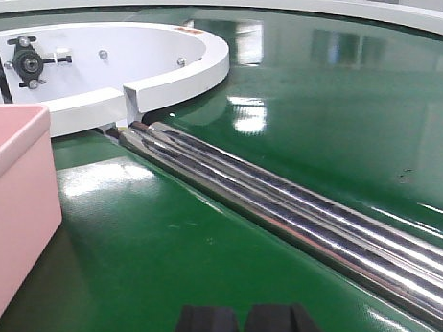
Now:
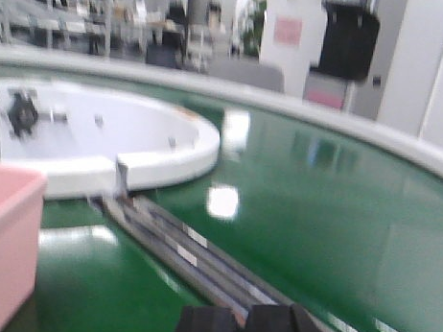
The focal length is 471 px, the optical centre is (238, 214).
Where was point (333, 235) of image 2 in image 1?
[362, 125]
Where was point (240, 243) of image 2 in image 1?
[264, 149]
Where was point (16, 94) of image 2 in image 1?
[14, 41]
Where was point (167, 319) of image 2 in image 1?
[199, 232]
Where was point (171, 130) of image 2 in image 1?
[176, 48]
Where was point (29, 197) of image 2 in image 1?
[32, 130]
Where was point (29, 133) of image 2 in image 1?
[37, 80]
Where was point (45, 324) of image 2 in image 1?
[80, 254]
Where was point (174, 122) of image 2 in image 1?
[180, 39]
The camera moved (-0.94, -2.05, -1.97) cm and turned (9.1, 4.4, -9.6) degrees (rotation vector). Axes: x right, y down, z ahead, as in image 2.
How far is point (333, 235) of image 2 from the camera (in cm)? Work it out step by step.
In image 1: (362, 125)
Lens distortion: small
Corrected for the turn = (362, 125) rotated by (-9.1, -4.4, 9.6) degrees = (329, 220)
Disparity in y = 220 - 235 = -15 px
Pixels from centre = 220 - 214 = 6 px
Depth = (focal length · move down - pixels from centre · move ahead) / disparity = (471 · (-2.05) - 6 · (-1.97)) / (-15) = (-965.55 - (-11.82)) / (-15) = -953.73 / (-15) = 63.6 cm
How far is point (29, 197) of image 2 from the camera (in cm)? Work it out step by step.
In image 1: (32, 130)
Lens distortion: small
Corrected for the turn = (32, 130) rotated by (-9.1, -4.4, 9.6) degrees = (4, 167)
Disparity in y = 167 - 197 = -30 px
Pixels from centre = 167 - 214 = -47 px
Depth = (focal length · move down - pixels from centre · move ahead) / disparity = (471 · (-2.05) - (-47) · (-1.97)) / (-30) = (-965.55 - 92.59) / (-30) = -1058.14 / (-30) = 35.3 cm
